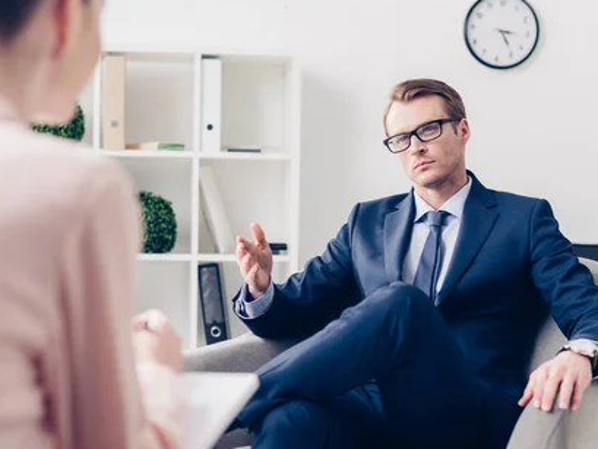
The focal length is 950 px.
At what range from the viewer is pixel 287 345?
2.28m

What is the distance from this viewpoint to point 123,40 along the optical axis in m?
3.68

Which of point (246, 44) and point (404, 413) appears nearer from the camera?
point (404, 413)

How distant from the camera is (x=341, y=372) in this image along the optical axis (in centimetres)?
182

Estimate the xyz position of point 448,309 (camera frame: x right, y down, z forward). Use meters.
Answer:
(0.34, 0.20, 2.21)

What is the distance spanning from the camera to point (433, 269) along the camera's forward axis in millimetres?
2288

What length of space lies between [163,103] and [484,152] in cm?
128

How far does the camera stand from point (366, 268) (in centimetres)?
235

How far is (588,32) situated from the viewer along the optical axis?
3.89 metres

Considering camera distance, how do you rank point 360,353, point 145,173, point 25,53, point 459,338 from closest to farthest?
point 25,53
point 360,353
point 459,338
point 145,173

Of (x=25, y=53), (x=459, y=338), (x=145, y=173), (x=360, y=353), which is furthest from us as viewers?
(x=145, y=173)

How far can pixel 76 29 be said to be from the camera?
0.86 meters

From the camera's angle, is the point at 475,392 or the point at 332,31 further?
the point at 332,31

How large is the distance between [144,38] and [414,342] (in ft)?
7.29

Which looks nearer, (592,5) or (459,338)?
(459,338)

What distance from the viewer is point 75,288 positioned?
746mm

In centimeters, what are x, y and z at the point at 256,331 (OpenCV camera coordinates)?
(-10, 25, 225)

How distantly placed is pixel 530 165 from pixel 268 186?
104cm

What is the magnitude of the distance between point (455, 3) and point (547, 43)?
0.40m

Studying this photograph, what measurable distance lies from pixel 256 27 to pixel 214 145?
552 mm

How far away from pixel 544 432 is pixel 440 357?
0.26m

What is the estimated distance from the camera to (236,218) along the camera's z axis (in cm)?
376

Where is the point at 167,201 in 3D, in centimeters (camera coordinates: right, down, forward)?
(-50, -9, 363)
